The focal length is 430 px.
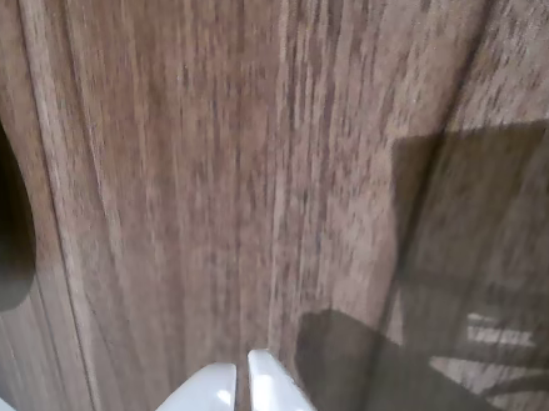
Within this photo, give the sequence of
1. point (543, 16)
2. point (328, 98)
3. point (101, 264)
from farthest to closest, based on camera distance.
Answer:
point (101, 264) > point (328, 98) > point (543, 16)

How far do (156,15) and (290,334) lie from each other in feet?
0.351

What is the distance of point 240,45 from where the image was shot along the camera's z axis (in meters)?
0.115

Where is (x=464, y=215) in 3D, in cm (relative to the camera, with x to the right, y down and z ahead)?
(4.1, 0.2, 10.7)

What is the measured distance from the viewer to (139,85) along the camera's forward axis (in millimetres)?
135

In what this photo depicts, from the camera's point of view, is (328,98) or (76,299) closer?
(328,98)

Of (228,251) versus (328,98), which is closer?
(328,98)

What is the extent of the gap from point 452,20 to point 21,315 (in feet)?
0.847

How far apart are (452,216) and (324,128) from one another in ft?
0.116

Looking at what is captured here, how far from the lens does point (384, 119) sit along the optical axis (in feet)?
0.349

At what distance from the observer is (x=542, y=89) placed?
0.303 feet

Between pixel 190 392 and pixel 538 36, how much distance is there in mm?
94

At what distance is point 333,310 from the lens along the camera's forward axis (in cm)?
13.3

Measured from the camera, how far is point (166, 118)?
13.5cm

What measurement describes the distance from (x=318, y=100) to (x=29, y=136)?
0.131 meters

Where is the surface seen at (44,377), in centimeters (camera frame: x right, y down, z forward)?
(-14.6, 11.1, 25.6)

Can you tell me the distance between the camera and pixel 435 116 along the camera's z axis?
0.102m

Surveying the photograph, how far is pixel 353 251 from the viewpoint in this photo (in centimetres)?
12.3

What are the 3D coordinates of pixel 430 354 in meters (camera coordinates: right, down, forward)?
(0.040, 0.039, 0.124)

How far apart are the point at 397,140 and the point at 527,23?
0.102 ft

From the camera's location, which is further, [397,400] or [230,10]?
[397,400]

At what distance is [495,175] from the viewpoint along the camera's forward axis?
101 millimetres

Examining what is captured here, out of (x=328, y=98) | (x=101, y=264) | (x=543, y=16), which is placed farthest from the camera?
(x=101, y=264)
